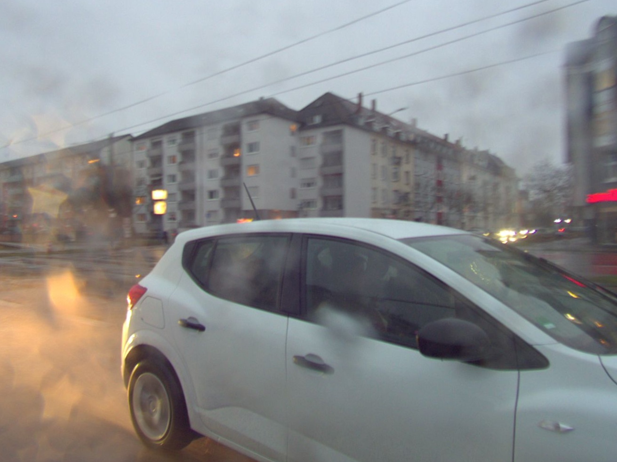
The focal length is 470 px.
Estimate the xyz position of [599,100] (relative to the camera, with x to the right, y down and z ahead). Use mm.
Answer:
(21359, -9402, 36650)

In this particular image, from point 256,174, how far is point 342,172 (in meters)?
10.4

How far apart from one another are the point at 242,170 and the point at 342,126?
13.3m

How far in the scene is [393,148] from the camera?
69.8m

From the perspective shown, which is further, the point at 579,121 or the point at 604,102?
the point at 579,121

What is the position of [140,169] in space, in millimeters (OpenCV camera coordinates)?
(-25777, -9205, 69523)

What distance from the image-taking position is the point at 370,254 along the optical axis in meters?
2.87

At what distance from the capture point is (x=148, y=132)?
71.2m

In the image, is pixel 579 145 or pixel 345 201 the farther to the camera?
pixel 345 201

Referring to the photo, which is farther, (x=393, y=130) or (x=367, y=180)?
(x=393, y=130)

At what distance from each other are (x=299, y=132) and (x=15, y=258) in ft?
136

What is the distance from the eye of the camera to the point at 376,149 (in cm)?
6457

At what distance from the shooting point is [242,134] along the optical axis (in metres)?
57.4

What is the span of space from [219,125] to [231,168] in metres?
5.64

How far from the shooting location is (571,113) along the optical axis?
38.8 meters

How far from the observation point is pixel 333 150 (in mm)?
57422

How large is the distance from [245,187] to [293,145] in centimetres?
861

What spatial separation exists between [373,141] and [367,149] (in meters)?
2.61

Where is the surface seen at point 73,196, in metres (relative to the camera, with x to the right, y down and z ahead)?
(-34.94, -4.94, 66.85)

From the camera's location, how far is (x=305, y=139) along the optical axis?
60667 mm

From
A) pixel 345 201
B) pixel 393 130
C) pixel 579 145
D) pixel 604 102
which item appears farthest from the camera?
pixel 393 130

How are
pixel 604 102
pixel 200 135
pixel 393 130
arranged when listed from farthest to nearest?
1. pixel 393 130
2. pixel 200 135
3. pixel 604 102

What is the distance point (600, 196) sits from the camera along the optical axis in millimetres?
37359
